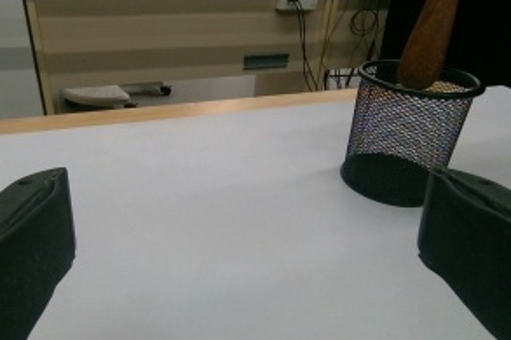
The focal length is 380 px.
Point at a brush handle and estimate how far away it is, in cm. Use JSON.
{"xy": [422, 56], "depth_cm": 30.2}
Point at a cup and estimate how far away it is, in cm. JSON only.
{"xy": [408, 121], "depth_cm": 27.4}
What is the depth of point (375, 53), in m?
1.750
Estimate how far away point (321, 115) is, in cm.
46.8
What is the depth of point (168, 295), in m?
0.218
